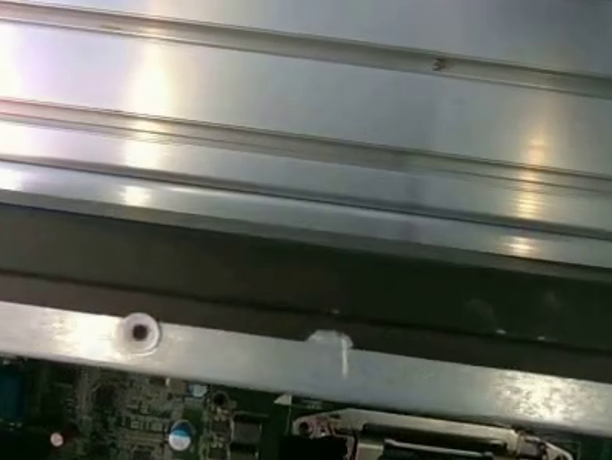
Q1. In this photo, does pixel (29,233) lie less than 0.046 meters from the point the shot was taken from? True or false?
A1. false

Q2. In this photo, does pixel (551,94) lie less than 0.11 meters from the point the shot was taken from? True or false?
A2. false

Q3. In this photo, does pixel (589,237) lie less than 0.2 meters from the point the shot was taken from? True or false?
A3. false

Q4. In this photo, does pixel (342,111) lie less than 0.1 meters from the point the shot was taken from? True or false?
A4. false

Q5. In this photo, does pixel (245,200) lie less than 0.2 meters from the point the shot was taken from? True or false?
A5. false

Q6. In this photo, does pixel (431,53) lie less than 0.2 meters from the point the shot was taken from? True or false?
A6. false

